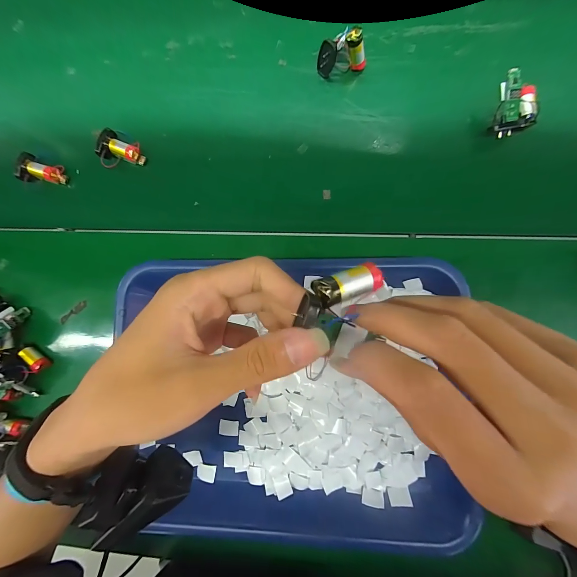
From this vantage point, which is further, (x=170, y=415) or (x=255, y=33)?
(x=255, y=33)

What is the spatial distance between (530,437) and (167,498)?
18.1 cm

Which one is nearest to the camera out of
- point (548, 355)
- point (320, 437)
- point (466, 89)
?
point (548, 355)

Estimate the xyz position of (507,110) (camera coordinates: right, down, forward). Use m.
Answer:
(0.214, -0.173, 0.262)

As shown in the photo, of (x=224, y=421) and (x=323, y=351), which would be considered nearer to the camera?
(x=323, y=351)

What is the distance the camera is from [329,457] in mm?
260

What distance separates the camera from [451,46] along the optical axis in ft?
0.957

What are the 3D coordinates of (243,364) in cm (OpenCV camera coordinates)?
(-1.9, 3.3, 11.6)

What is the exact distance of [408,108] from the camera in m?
0.311

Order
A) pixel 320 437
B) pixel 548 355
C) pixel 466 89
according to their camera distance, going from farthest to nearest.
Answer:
pixel 466 89
pixel 320 437
pixel 548 355

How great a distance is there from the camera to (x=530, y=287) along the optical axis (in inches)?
10.64

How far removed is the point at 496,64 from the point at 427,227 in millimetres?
184

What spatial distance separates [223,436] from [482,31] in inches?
20.04

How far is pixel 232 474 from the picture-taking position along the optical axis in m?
0.272

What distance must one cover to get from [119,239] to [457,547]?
63.9 cm

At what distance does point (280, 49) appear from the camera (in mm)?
311

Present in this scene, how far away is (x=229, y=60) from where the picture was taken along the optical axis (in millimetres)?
316

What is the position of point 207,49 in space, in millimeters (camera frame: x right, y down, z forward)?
(-96, -282, 316)

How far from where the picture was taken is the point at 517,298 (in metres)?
0.271

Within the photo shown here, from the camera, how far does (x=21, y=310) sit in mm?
302

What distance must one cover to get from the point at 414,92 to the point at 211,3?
261 millimetres

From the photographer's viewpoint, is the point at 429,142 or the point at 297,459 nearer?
the point at 297,459

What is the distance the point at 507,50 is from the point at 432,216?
18.2cm
